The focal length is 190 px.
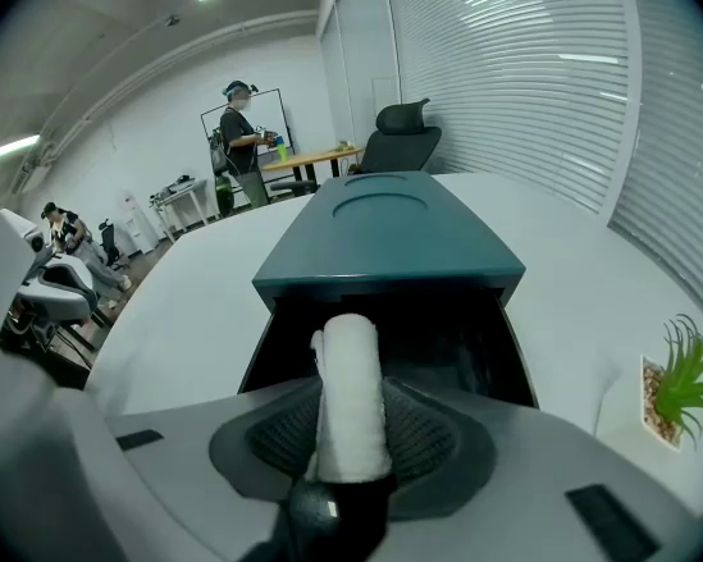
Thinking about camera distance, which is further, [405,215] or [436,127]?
[436,127]

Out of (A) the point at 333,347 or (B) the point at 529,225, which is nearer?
(A) the point at 333,347

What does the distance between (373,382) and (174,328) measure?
0.778 feet

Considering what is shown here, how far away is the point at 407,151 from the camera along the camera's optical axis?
29.79 inches

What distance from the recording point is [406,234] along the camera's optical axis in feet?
0.40

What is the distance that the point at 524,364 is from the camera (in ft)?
0.21

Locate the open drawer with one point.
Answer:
[451,336]

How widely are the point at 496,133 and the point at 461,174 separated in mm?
235

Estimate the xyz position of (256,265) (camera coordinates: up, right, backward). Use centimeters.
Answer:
(2.1, -13.2, -25.4)

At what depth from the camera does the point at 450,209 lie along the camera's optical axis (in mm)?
146

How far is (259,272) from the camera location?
4.31 inches

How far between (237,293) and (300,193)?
104.1 cm

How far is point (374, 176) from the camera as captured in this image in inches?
10.37

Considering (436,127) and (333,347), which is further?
(436,127)

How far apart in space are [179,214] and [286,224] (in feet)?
13.25

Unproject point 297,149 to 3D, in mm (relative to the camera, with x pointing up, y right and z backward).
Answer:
(2181, -888, -2784)

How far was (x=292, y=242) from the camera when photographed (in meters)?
0.13

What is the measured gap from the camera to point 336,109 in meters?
2.17
